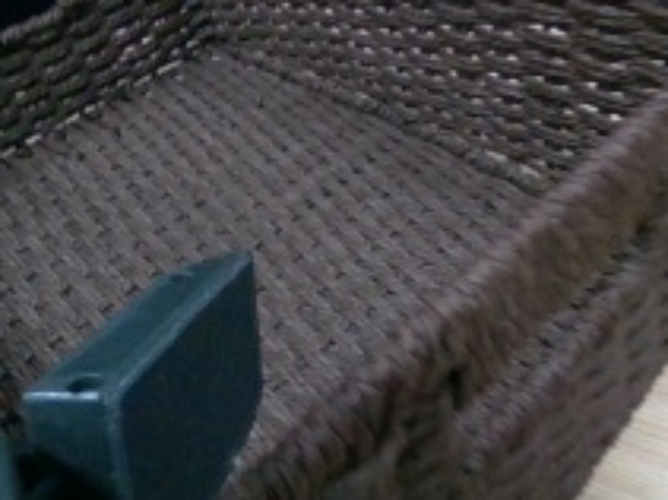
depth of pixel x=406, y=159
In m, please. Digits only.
0.36

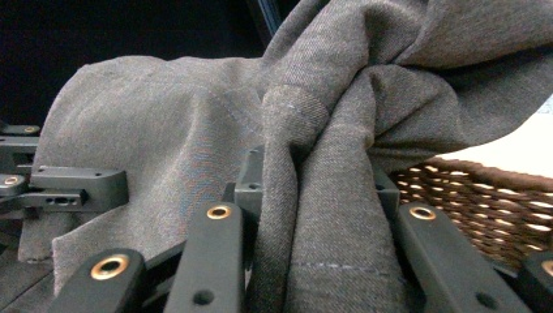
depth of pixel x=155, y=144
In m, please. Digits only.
0.14

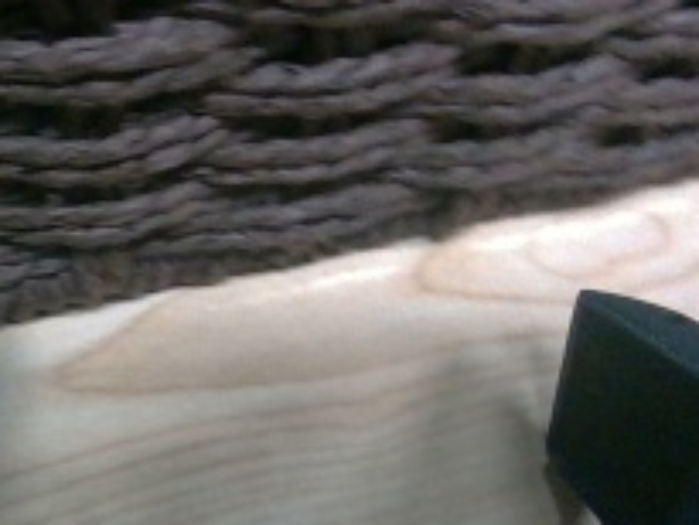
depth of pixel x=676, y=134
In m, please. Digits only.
0.13

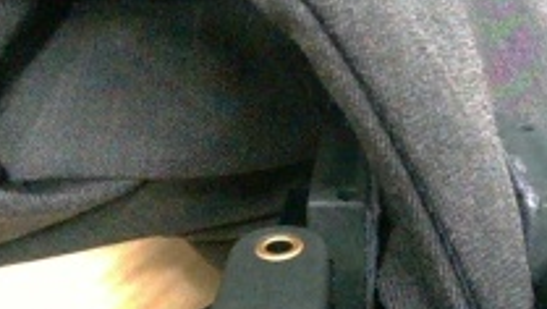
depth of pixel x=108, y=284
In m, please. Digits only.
0.16

